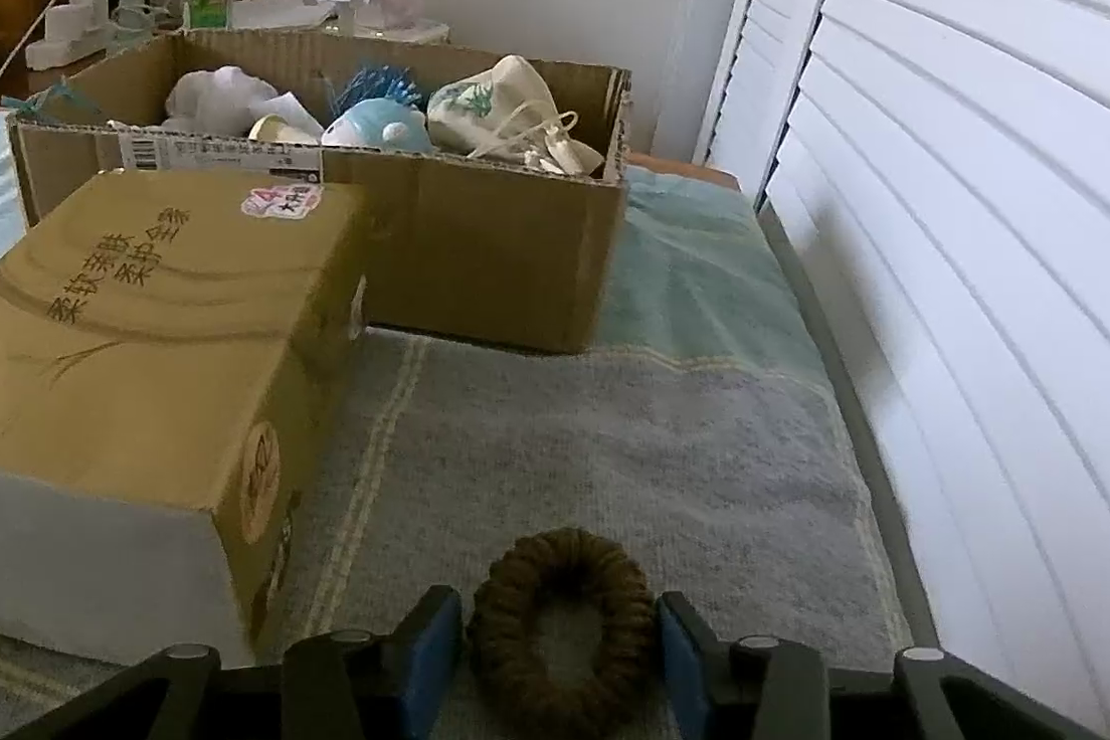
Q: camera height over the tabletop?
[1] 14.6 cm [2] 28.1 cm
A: [1] 14.6 cm
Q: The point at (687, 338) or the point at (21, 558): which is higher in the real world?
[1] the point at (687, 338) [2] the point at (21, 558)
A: [2] the point at (21, 558)
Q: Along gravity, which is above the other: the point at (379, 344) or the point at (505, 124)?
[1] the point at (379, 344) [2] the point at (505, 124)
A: [2] the point at (505, 124)
